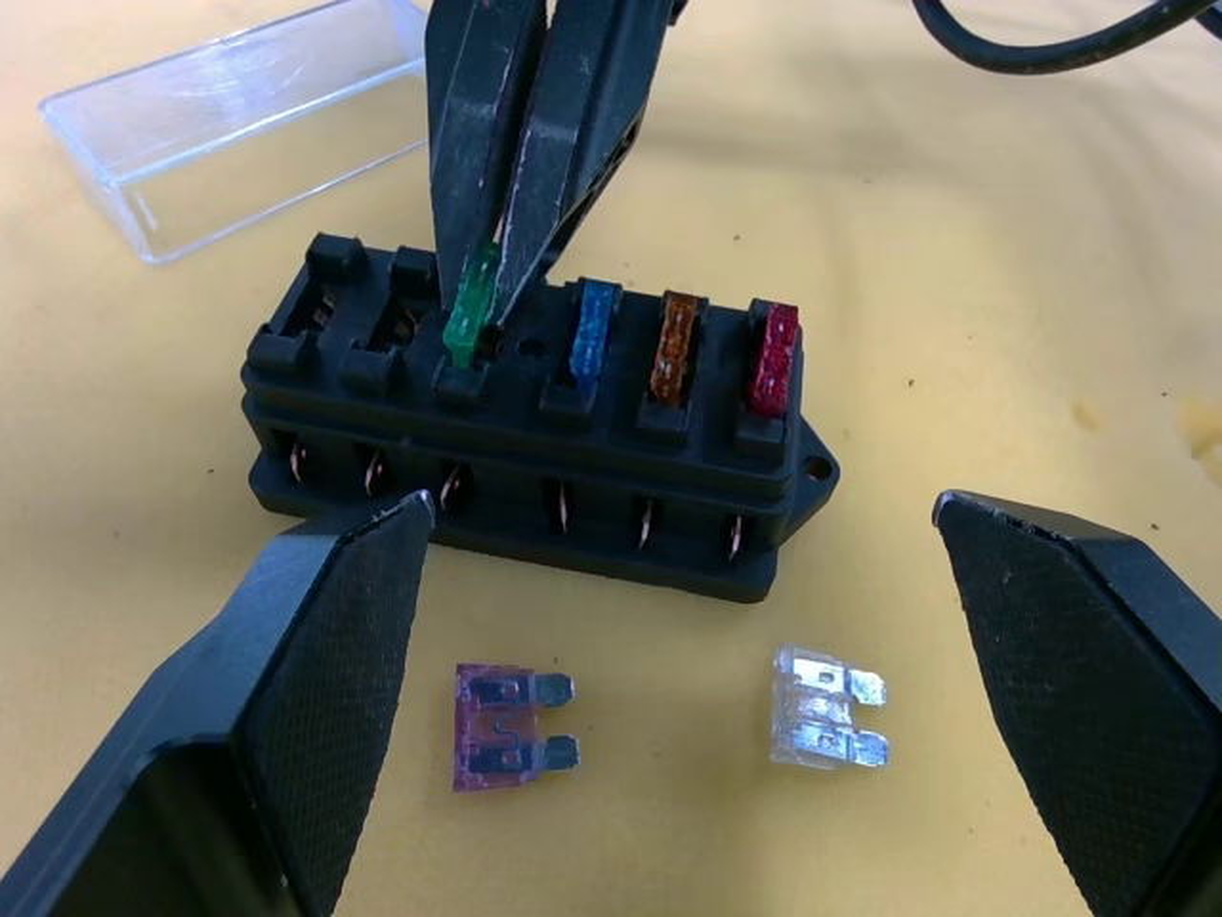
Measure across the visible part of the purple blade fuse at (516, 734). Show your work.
True span ≈ 1.9 cm
Edge pixels: (516, 667), (516, 786)
Span in the image = 786 − 667 = 119 px
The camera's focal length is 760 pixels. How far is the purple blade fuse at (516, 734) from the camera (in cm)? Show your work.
Depth = focal length × true span / span in the image = 760 × 1.9 / 119 = 12.1 cm
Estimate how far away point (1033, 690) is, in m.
0.079
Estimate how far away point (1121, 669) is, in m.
0.066
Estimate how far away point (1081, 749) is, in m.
0.071
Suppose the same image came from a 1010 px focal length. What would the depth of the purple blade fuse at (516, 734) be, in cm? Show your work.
Depth = focal length × true span / span in the image = 1010 × 1.9 / 119 = 16.1 cm
